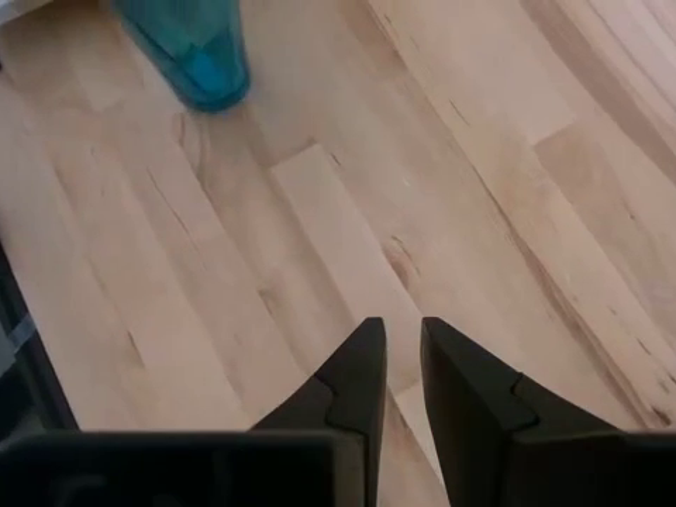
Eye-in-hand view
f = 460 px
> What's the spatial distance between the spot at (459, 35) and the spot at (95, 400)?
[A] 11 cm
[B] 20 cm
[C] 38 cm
[C] 38 cm
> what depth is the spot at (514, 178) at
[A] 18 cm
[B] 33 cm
[B] 33 cm
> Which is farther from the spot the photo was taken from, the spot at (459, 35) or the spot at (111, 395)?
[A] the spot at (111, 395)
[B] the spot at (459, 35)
[B] the spot at (459, 35)
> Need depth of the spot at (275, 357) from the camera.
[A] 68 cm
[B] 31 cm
[B] 31 cm
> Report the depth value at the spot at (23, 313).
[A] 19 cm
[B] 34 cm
[B] 34 cm
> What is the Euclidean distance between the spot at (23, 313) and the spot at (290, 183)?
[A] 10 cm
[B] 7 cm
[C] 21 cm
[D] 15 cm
[C] 21 cm
